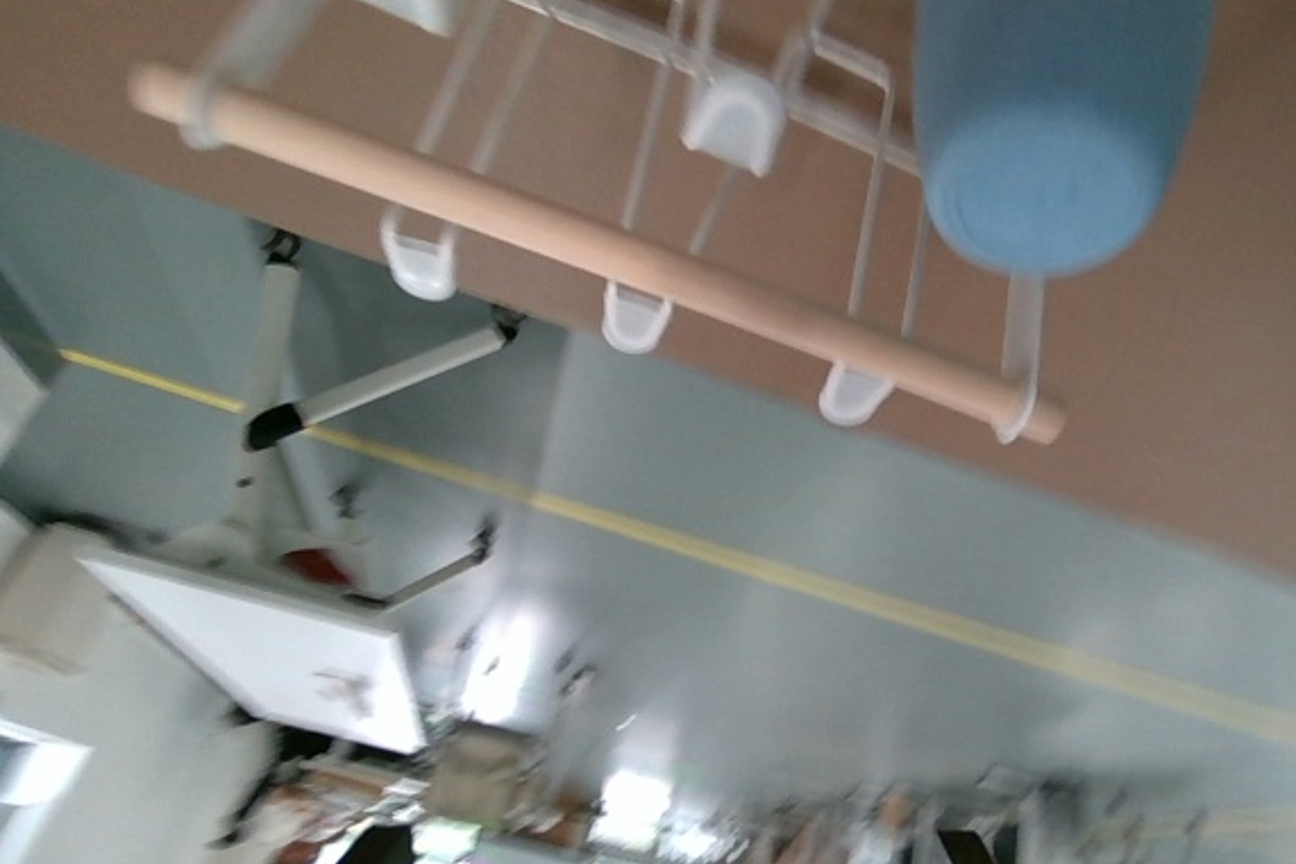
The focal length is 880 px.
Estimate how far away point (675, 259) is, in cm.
23.0
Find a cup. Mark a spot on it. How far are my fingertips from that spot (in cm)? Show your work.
Where the fingertips would meet: at (678, 845), depth ~ 16.4 cm
Cup: at (1061, 107), depth ~ 18.8 cm
Forward = object depth - fingertip depth = 18.8 - 16.4 = 2.4 cm
Right of the fingertips ~ 8.1 cm
Down from the fingertips ~ -14.9 cm
Total distance = sqrt(forward**2 + right**2 + down**2) = sqrt(2.4**2 + 8.1**2 + (-14.9)**2) = 17.1 cm
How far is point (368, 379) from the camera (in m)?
1.69
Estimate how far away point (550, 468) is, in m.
2.49
